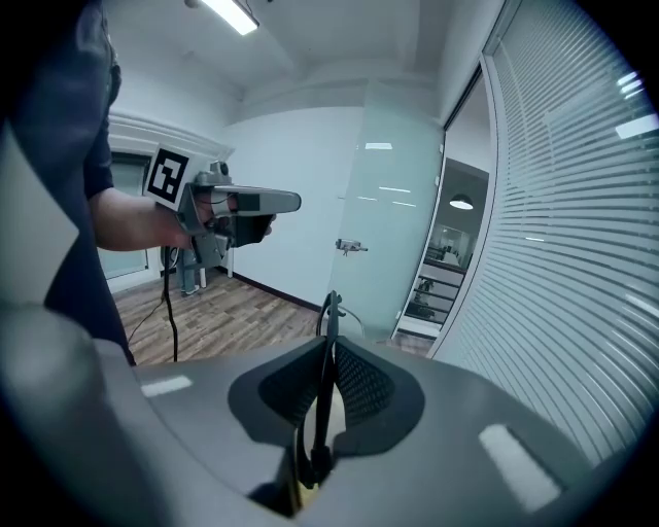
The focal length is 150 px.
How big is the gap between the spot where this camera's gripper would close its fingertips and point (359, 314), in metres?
1.364

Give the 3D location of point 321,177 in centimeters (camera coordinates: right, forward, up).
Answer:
(-12.1, 161.6, 93.6)

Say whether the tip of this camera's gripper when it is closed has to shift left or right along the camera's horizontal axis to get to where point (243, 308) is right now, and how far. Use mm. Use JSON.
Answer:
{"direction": "left", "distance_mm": 1069}

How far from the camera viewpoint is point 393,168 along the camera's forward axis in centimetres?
106.6

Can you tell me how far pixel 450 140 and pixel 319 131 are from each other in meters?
1.477

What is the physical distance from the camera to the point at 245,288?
6.933 feet

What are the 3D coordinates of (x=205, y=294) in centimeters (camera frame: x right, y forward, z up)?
(-167.0, 169.2, -44.2)

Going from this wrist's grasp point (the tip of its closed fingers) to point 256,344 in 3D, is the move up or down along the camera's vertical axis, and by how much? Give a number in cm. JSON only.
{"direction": "down", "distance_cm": 70.9}

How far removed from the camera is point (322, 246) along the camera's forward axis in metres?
1.787

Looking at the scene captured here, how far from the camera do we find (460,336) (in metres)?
0.510

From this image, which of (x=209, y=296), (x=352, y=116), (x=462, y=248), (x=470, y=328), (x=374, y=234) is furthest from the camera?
(x=462, y=248)

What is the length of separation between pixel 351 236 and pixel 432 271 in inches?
52.43

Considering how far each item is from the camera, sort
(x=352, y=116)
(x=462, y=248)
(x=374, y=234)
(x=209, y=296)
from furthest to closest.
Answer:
(x=462, y=248) → (x=209, y=296) → (x=352, y=116) → (x=374, y=234)

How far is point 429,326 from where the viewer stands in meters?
1.873

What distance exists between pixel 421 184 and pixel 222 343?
2280mm

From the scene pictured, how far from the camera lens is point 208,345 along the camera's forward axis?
1.047m

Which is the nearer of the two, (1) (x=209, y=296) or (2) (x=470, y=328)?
(2) (x=470, y=328)

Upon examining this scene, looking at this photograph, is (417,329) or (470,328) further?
(417,329)

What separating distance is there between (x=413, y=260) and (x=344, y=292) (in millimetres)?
775

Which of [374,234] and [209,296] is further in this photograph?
[209,296]

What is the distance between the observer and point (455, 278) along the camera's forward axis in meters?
1.679

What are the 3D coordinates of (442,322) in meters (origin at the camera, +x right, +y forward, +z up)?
(1.522, 1.825, -0.855)

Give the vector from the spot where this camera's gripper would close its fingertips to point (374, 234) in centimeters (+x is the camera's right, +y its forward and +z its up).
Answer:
(32.6, 105.6, 26.1)

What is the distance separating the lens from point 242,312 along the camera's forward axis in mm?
1612

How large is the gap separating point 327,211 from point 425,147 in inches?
46.24

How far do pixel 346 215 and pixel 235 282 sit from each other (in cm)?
210.6

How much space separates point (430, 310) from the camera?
183.9 cm
